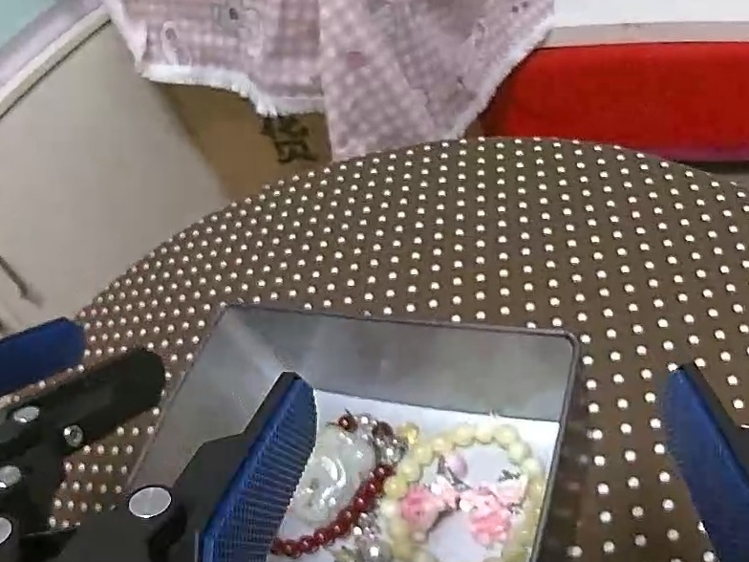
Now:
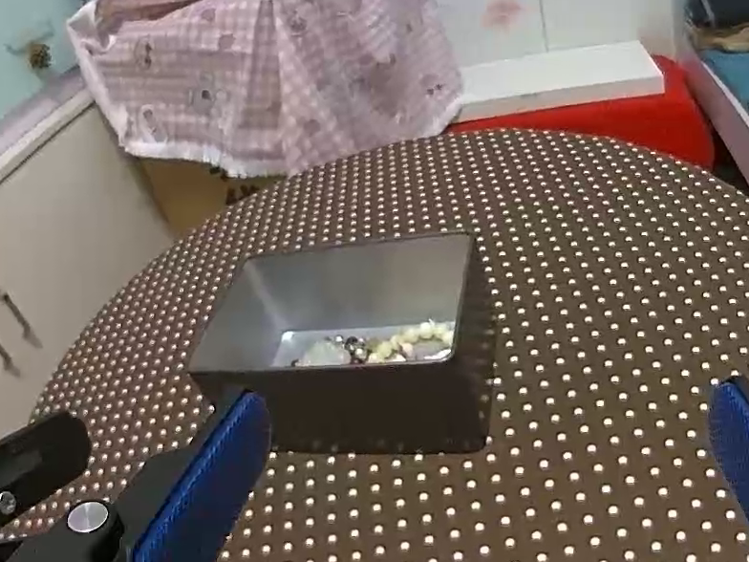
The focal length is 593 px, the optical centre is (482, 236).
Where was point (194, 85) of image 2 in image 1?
[220, 2]
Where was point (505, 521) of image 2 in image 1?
out of view
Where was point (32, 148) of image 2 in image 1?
[32, 80]
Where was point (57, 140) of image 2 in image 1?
[70, 62]
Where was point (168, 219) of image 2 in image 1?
[200, 145]
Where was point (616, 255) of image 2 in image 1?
out of view
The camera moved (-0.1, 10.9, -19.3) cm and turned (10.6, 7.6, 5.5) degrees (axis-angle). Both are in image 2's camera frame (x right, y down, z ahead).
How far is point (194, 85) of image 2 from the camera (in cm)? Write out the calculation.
Same point in image 1: (220, 2)
Lens distortion: too large to triangulate
Depth by eye ≈ 95.8 cm
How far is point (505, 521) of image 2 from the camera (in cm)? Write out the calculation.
Same point in image 1: out of view, so can't triangulate
Depth by eye ≈ 24.8 cm
